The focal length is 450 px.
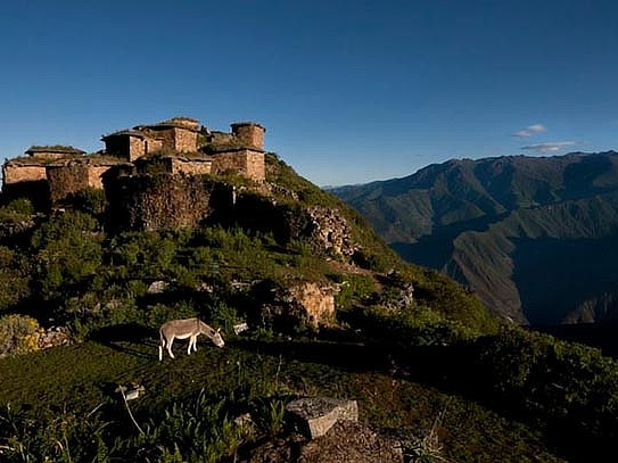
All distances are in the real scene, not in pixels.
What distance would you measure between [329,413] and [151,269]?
1331cm

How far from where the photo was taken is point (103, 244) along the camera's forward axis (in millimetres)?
21702

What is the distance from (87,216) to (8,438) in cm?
2029

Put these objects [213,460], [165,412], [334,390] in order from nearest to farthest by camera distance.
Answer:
[213,460] < [165,412] < [334,390]

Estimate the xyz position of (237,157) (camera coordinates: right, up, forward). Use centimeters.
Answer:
(-438, 452, 2747)

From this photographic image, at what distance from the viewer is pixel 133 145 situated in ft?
88.6

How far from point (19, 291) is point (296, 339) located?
39.5 ft

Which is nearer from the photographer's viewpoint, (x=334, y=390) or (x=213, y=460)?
(x=213, y=460)

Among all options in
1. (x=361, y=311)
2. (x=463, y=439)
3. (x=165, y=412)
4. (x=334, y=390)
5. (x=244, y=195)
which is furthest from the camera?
(x=244, y=195)

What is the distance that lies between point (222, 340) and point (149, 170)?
15.5 meters

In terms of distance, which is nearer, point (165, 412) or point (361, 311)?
point (165, 412)

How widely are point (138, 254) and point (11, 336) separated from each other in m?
7.67

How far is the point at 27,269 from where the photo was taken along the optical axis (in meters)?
18.8

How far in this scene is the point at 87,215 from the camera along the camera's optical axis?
2371 centimetres

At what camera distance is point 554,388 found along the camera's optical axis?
8742 millimetres

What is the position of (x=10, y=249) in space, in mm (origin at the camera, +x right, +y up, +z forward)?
(-14272, -873, 21455)

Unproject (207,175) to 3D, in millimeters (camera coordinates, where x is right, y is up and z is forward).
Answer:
(-5494, 3021, 24371)

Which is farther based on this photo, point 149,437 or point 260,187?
point 260,187

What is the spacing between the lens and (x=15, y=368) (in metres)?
10.9

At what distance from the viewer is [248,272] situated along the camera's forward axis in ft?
56.2

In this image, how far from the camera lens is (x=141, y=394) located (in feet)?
28.5

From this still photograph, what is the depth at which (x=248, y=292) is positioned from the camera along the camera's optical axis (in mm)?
14691

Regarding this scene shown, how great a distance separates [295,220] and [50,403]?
1425 centimetres
